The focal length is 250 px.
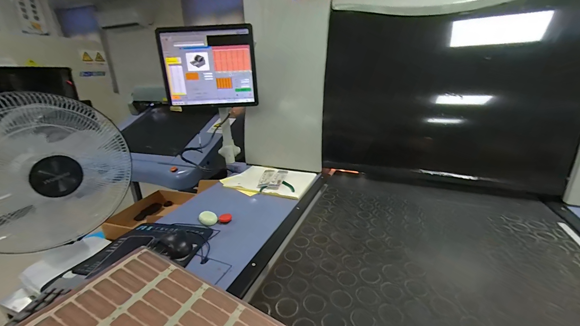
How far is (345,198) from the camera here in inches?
35.28

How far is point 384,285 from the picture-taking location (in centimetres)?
52.4

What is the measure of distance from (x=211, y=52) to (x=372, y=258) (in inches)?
37.72

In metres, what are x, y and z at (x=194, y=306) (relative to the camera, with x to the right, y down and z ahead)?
(-0.144, 0.215, 0.380)

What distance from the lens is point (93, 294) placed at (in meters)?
0.36

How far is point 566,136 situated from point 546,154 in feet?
0.26

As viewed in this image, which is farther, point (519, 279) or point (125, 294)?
point (519, 279)

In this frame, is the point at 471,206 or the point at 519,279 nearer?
the point at 519,279

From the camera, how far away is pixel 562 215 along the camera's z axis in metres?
0.77

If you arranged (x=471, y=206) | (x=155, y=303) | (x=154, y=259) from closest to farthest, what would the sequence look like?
(x=155, y=303) → (x=154, y=259) → (x=471, y=206)

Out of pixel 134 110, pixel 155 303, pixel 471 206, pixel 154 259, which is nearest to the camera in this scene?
pixel 155 303

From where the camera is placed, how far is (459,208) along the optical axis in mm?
816

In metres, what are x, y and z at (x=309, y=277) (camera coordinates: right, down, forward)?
(0.041, 0.247, 0.544)

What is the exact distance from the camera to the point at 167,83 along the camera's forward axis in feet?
3.58

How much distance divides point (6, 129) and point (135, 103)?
1.73m

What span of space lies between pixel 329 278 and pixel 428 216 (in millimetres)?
430

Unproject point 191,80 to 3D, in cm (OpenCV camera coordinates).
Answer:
(-41.0, -34.3, 105.6)

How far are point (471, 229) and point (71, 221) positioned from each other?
1224 mm

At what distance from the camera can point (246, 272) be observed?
56.9 cm

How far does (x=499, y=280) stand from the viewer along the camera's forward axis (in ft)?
1.66

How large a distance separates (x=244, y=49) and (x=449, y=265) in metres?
0.98

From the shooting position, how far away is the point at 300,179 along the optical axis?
1.05 m

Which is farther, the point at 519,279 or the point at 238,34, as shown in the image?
the point at 238,34
